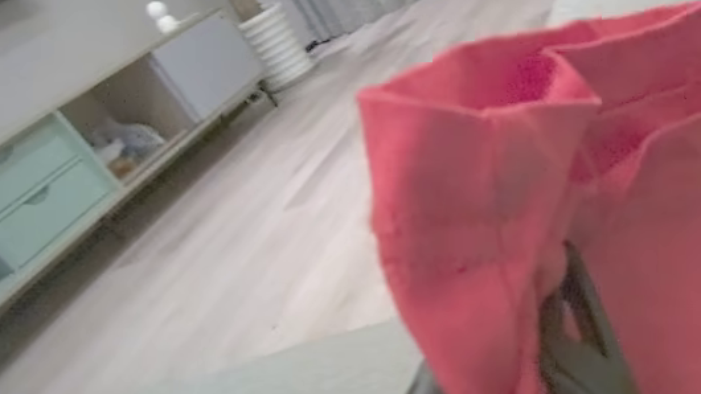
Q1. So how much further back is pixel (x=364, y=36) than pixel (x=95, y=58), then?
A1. Approximately 0.61 meters.

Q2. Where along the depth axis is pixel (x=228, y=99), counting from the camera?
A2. Approximately 2.90 meters.

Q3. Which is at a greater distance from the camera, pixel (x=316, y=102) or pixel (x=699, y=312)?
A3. Pixel (x=316, y=102).

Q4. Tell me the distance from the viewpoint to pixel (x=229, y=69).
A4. Approximately 2.94 meters.

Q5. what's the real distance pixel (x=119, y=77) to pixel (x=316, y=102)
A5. Approximately 0.72 meters.

